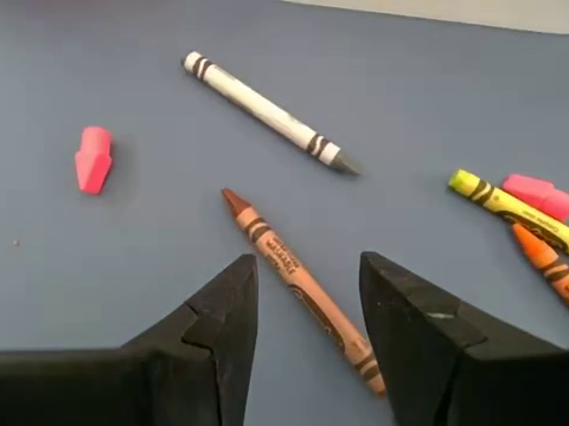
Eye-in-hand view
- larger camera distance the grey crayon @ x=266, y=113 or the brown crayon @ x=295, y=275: the grey crayon
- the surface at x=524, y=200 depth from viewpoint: 16 centimetres
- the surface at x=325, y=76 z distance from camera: 17 centimetres
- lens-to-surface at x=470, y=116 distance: 17 centimetres
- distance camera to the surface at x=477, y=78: 18 centimetres
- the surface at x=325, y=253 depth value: 15 centimetres
